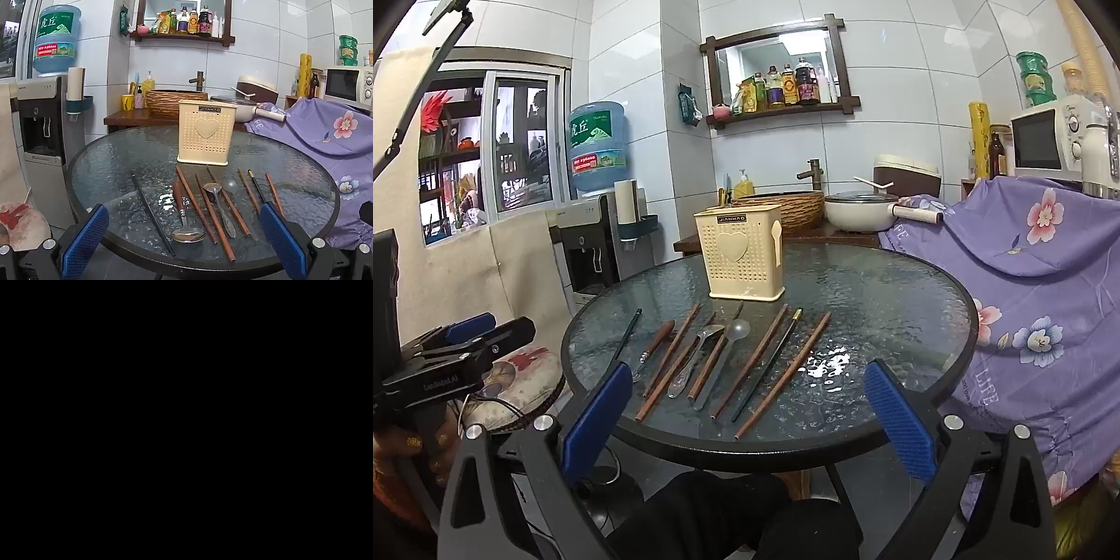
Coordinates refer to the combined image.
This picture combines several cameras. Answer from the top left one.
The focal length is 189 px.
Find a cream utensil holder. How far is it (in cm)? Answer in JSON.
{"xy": [205, 135], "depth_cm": 46.4}
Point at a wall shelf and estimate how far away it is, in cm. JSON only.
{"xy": [185, 37], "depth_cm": 118.6}
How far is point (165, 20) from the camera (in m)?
1.123
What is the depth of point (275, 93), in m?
1.165
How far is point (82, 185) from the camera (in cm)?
34.8
